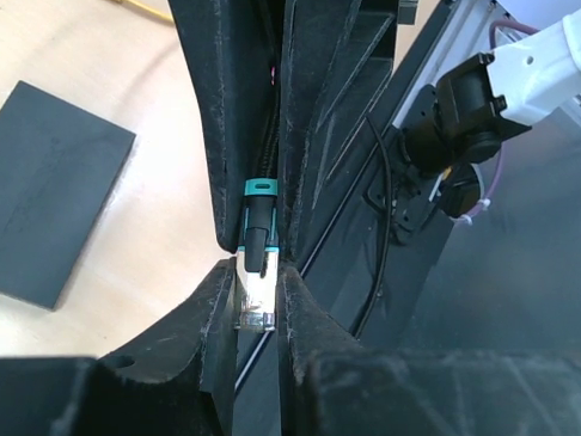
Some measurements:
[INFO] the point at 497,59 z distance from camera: 16.2 inches
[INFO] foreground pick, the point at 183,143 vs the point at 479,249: the point at 183,143
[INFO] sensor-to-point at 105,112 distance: 16.2 inches
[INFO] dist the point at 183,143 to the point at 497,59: 11.4 inches
